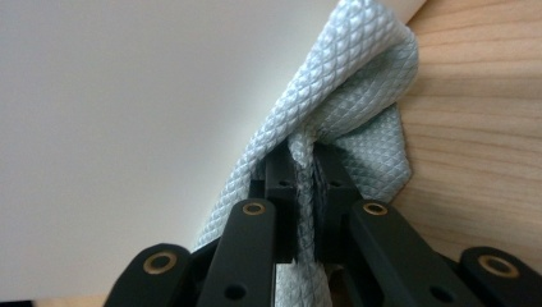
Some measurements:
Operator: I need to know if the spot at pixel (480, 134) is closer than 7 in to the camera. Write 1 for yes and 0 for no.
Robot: 1
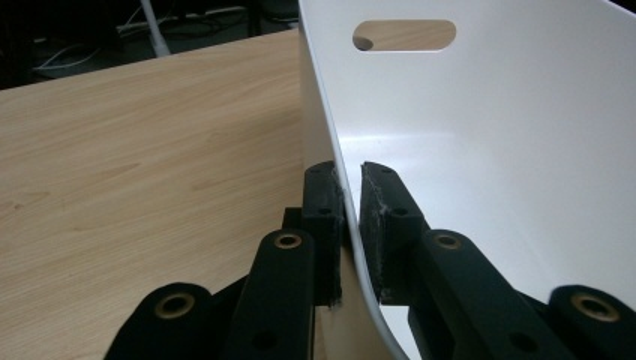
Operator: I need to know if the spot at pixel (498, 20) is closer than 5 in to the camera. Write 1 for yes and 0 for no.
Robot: 0
